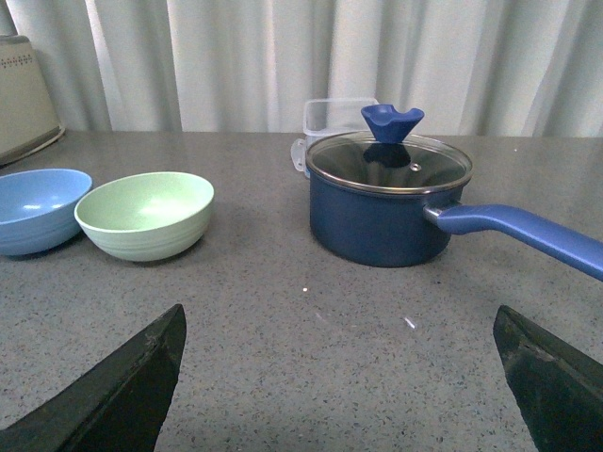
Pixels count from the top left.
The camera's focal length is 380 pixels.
1. State the distance between the gripper fingertips and the long blue handle at column 529, row 235. [inches]
I estimate 8.8 inches.
2. Which of the dark blue pot at column 382, row 221 and the blue knob at column 391, row 121 is closer to the fingertips of the robot arm?
It would be the dark blue pot.
